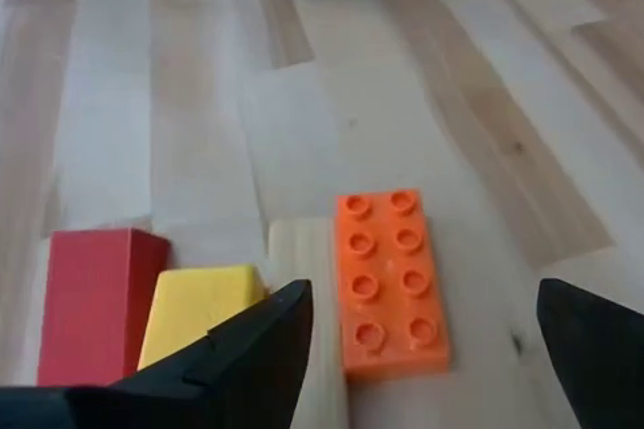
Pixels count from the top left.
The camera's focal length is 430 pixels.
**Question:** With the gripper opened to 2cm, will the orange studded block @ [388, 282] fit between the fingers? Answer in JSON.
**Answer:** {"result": false}

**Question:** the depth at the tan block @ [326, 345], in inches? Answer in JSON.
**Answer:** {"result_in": 5.8}

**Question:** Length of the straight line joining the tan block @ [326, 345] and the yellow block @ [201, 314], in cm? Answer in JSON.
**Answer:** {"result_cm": 4.4}

